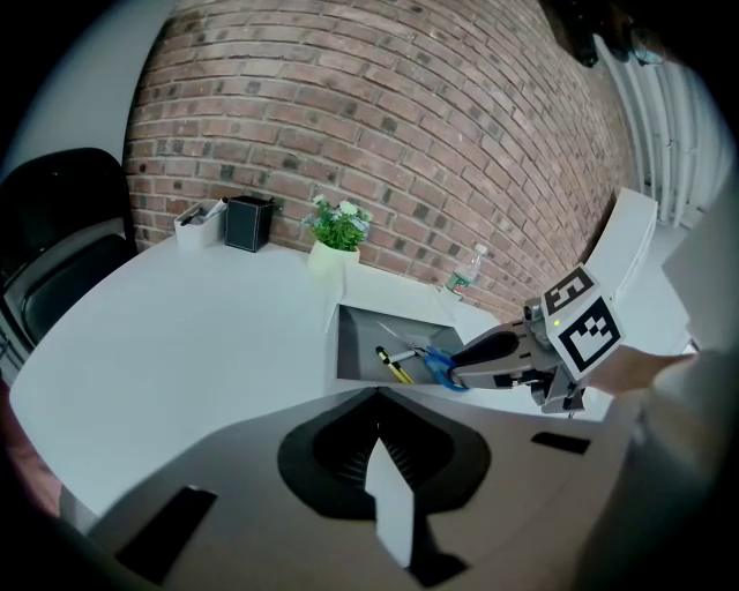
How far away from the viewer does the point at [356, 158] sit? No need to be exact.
371 millimeters.
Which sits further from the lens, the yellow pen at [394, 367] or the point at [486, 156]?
The point at [486, 156].
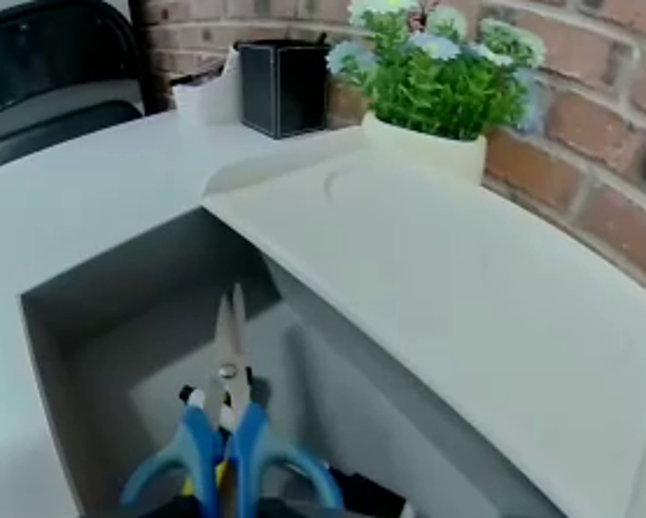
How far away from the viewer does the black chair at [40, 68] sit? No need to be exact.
532 millimeters.
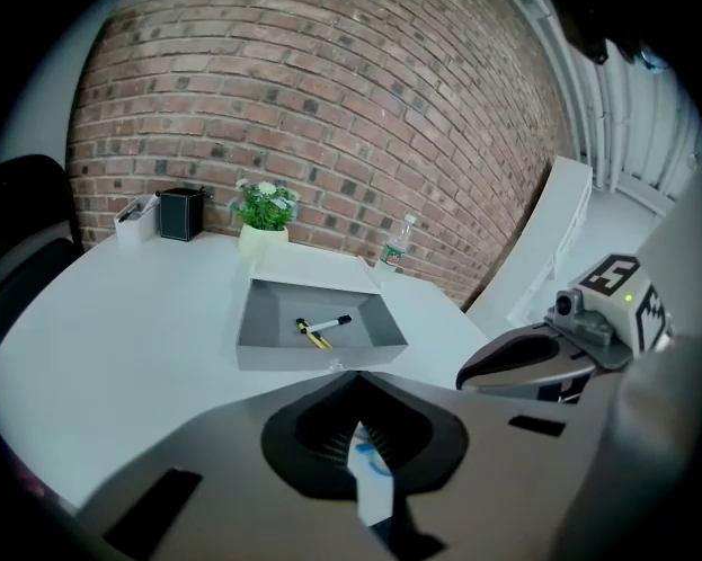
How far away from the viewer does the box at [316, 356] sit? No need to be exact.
192 millimeters.
